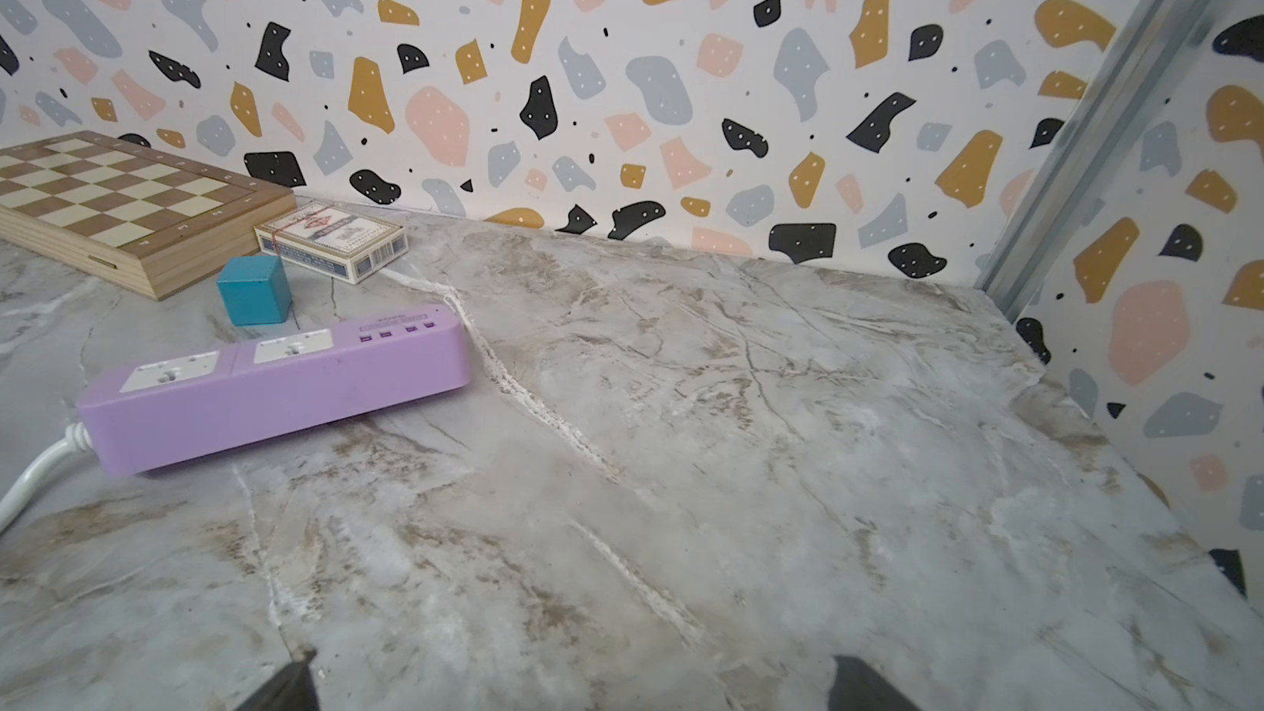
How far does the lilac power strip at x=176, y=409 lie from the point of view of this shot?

About 21.8 centimetres

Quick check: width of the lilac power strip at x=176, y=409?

About 4.3 centimetres

